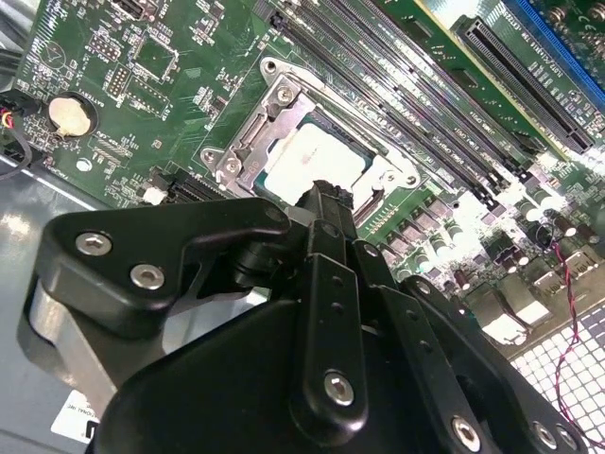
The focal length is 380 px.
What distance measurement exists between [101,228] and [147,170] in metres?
0.141

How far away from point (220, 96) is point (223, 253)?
0.107 m

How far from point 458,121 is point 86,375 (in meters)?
0.185

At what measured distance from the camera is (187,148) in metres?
0.197

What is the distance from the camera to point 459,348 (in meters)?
0.100

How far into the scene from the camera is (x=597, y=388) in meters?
0.184

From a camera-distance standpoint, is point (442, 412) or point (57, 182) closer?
point (442, 412)

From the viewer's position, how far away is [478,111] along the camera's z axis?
18.2 cm

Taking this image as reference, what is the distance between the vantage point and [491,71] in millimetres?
171

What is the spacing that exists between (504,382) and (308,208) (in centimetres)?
8.6

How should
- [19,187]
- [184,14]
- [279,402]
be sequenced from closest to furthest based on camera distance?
[279,402], [184,14], [19,187]

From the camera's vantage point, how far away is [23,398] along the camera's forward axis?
13.1 centimetres

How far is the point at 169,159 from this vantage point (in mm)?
201

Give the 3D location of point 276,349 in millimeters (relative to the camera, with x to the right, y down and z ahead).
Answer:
(-5, 24, 73)

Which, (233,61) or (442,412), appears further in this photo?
(233,61)

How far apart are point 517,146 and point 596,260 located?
0.090 meters

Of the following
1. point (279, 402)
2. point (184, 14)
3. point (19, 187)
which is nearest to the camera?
point (279, 402)

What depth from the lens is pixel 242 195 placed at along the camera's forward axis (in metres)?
0.210

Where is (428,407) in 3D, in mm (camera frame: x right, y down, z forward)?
(23, 33, 67)

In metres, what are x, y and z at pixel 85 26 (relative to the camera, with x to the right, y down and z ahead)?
(-0.098, -0.090, 0.168)

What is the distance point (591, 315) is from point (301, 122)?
0.618 feet

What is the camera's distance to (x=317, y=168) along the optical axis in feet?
0.633

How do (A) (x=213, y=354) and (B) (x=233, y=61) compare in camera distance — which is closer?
(A) (x=213, y=354)
